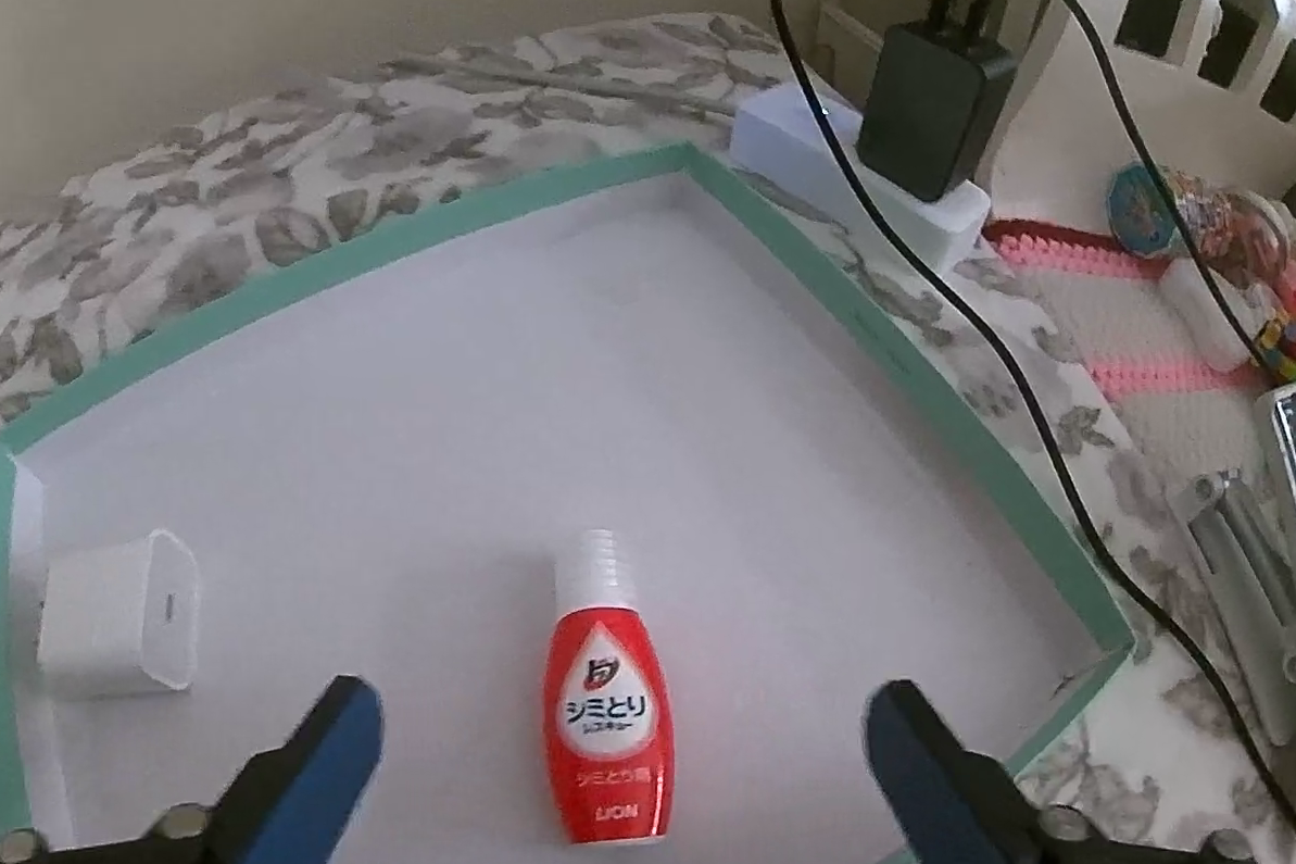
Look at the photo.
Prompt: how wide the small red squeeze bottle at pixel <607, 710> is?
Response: 2.6 centimeters

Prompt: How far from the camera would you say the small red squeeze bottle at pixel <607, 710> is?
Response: 13.6 centimeters

